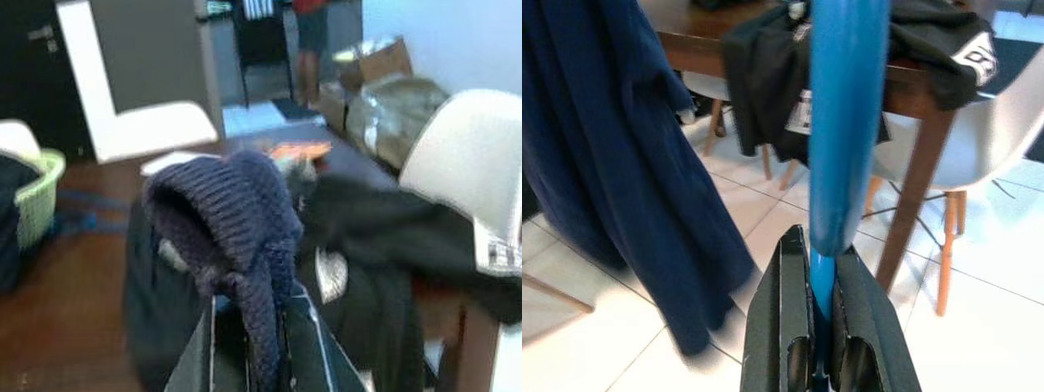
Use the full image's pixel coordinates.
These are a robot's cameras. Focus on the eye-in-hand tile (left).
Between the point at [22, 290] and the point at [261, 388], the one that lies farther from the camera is the point at [22, 290].
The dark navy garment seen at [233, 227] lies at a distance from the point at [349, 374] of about 3 cm.
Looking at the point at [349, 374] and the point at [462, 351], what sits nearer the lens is the point at [349, 374].
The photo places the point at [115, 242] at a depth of 62 cm.
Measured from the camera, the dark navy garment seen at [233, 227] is 8 cm away.
